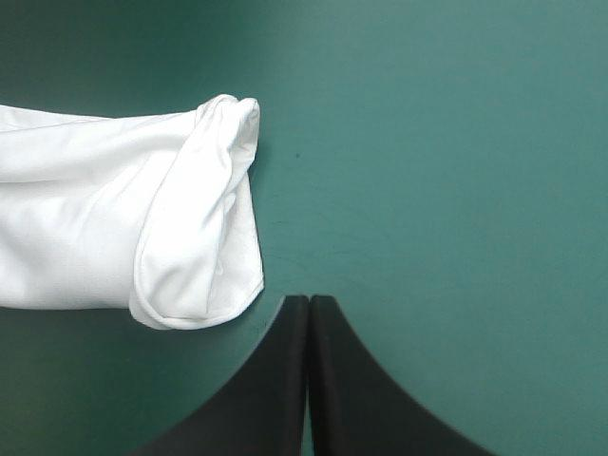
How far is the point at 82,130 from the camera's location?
0.38 meters

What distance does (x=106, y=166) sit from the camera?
372 millimetres

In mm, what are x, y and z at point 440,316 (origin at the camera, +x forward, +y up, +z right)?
(323, -76, 94)

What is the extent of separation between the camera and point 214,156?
36.6cm

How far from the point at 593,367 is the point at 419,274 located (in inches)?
4.81

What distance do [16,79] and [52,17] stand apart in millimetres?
68

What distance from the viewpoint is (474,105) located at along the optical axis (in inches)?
14.61

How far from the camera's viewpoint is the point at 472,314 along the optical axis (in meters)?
0.32

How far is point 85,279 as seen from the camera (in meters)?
0.34

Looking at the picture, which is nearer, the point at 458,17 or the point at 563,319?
the point at 563,319

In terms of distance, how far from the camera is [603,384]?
11.91 inches

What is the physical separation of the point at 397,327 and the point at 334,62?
0.719 feet

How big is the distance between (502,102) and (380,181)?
0.381 ft

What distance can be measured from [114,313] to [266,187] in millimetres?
143

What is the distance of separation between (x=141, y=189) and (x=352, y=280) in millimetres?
174

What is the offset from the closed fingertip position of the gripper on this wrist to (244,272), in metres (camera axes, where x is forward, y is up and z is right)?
(0.212, -0.015, -0.043)

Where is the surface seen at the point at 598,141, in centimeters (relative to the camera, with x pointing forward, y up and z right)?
(35.4, 4.9, 22.0)

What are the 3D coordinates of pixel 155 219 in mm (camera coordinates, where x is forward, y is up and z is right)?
(343, -10, -108)

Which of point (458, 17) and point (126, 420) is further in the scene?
point (458, 17)

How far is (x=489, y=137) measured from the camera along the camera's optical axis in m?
0.36

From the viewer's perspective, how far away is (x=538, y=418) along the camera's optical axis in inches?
11.79

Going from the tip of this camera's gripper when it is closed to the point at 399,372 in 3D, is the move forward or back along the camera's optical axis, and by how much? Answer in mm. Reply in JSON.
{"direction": "forward", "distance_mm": 192}

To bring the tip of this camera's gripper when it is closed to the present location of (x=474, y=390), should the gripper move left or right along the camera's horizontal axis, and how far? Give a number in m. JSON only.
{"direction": "right", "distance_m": 0.110}

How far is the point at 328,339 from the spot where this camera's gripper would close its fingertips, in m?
0.03
